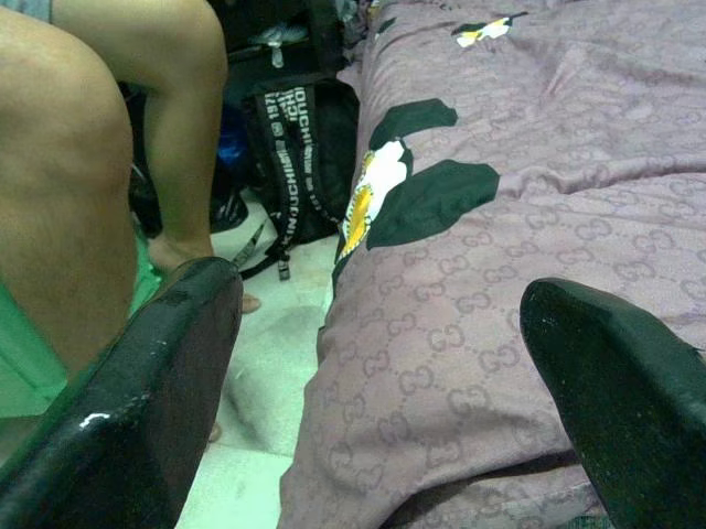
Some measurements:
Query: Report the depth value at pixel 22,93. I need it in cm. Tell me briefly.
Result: Measured from the camera, pixel 22,93 is 35.3 centimeters away.
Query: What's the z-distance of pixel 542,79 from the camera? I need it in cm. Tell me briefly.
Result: Looking through the camera, pixel 542,79 is about 44.9 centimeters away.
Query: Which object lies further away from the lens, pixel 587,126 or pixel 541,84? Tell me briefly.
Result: From the camera's viewpoint, the farther of pixel 587,126 and pixel 541,84 is pixel 541,84.
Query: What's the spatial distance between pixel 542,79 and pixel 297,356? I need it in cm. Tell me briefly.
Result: In the real scene, pixel 542,79 and pixel 297,356 are separated by 57.1 centimeters, point to point.
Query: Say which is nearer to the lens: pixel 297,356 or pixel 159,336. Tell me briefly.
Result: Comparing pixel 297,356 and pixel 159,336, the smaller distance from the camera belongs to pixel 159,336.
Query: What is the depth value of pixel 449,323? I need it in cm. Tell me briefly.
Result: Along the camera's viewing axis, pixel 449,323 is 20.3 centimeters out.
